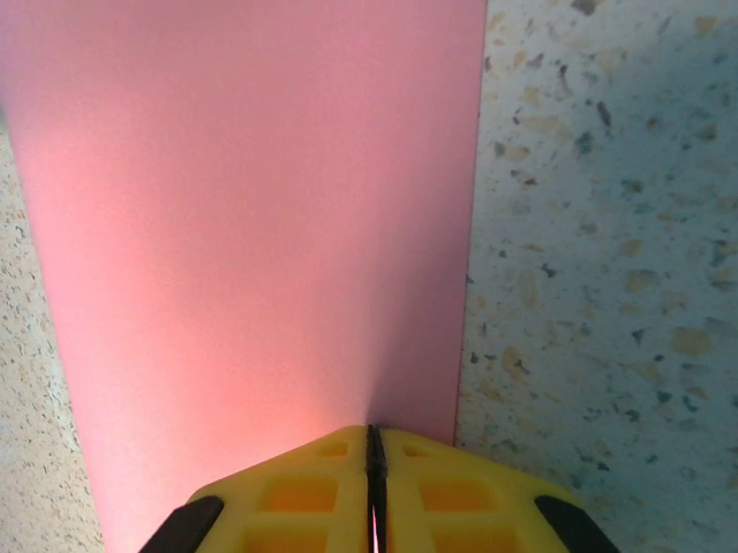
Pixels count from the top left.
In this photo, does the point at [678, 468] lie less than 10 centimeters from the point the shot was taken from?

Yes.

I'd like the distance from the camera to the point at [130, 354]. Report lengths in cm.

13.4

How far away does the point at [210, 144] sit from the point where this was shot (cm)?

9.3

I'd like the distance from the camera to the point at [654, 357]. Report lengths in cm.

6.2

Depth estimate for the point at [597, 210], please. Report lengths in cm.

6.1

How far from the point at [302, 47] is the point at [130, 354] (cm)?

10.4

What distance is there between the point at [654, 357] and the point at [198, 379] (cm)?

10.3

